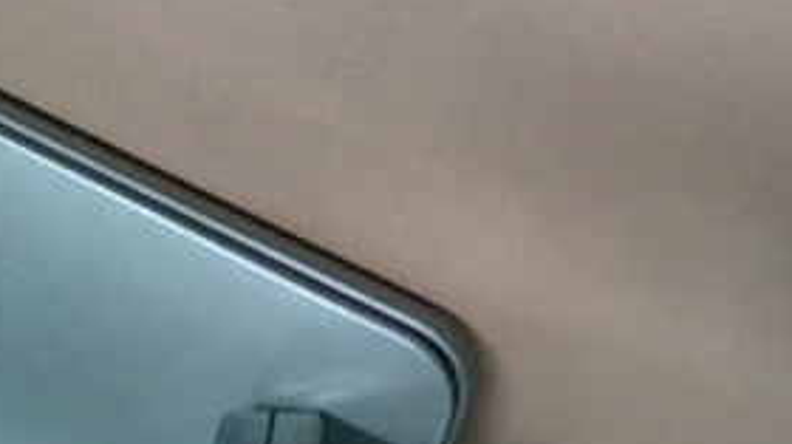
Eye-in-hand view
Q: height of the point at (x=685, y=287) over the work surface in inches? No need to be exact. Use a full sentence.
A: Measured up from the work surface, the point at (x=685, y=287) is at 0 inches.
